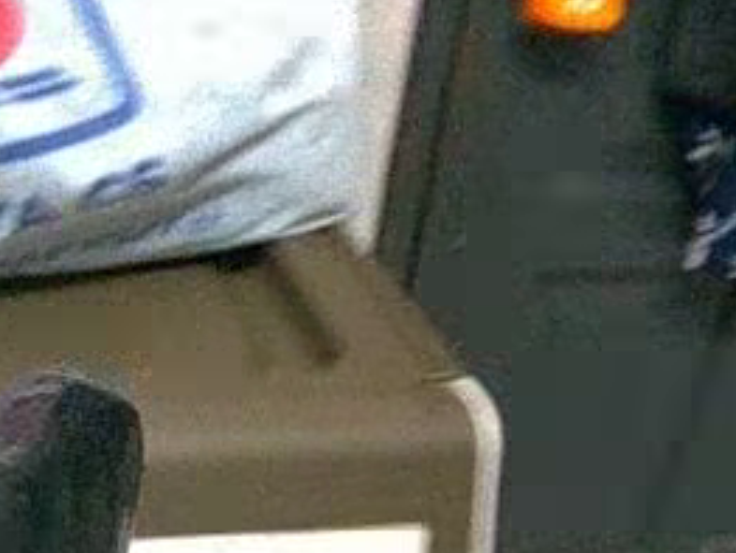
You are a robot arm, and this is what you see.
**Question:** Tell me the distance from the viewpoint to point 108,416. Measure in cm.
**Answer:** roughly 9.4cm

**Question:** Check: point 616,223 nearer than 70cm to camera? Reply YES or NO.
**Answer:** NO

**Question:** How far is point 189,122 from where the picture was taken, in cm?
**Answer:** roughly 37.1cm

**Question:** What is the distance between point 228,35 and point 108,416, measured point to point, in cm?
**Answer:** roughly 29.7cm

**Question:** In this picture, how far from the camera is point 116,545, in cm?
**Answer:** roughly 9.7cm

